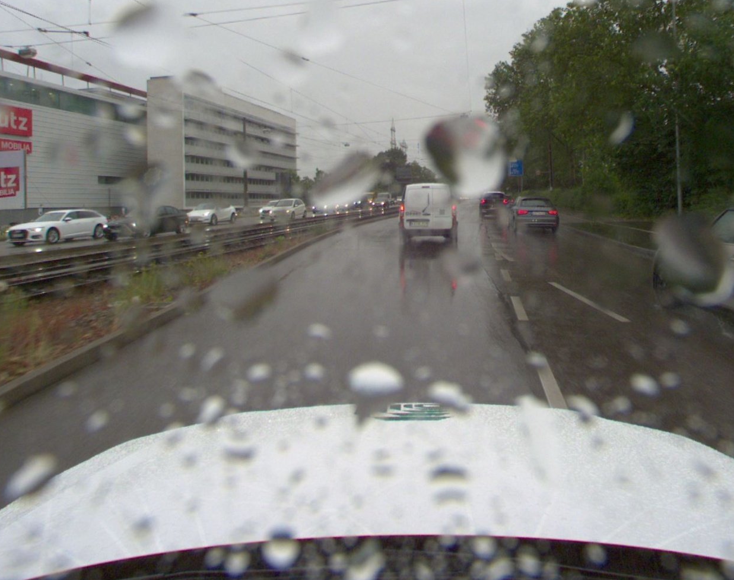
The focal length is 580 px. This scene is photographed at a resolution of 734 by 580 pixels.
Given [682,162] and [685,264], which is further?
[682,162]

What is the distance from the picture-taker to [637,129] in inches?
1030

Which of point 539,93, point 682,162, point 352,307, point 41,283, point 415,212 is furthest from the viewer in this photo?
point 539,93

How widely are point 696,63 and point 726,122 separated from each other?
243 centimetres

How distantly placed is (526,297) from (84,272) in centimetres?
1131

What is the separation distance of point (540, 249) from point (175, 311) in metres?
16.3

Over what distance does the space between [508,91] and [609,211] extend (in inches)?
853

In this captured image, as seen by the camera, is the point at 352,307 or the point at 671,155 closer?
the point at 352,307

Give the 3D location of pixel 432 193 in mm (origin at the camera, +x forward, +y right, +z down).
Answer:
(16090, 1926, -2707)

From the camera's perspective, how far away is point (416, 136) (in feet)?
52.3

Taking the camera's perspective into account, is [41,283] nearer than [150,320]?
No

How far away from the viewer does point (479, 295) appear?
28.2ft

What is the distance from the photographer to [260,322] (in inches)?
280

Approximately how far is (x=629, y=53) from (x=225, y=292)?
21894 millimetres

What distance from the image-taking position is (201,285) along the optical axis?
10.2 meters

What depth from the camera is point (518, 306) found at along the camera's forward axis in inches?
306

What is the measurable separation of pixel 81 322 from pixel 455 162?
11347mm

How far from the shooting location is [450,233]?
16.1 metres

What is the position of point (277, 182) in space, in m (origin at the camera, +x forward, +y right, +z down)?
(78.54, -12.01, -14.72)

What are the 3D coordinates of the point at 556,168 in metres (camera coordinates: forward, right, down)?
(69.86, 24.04, -14.98)

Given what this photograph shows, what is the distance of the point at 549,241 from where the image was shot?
68.5 ft

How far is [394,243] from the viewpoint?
1642cm

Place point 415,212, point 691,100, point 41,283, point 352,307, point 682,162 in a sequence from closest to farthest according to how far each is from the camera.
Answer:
point 352,307
point 41,283
point 415,212
point 691,100
point 682,162
